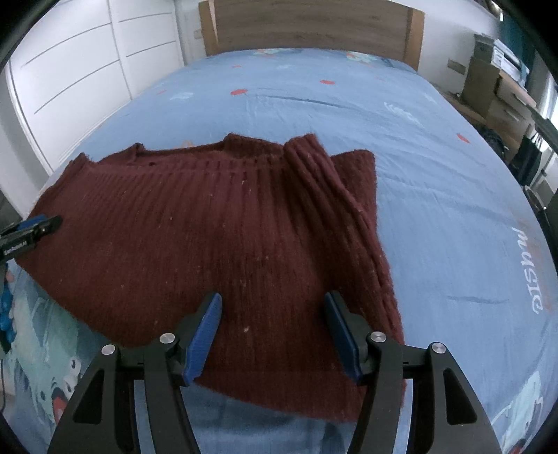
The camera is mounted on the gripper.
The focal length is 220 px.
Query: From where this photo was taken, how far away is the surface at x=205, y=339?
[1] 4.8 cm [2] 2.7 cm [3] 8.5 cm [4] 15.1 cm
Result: 3
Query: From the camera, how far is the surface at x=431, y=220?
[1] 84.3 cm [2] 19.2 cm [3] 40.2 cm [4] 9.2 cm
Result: 2
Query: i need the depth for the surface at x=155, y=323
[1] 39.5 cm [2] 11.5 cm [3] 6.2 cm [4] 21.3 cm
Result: 2
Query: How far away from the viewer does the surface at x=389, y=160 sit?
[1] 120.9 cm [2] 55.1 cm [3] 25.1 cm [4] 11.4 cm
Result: 3
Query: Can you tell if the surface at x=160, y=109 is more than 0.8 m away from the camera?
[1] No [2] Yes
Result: 1
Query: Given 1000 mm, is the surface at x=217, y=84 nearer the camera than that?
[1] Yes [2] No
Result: 1
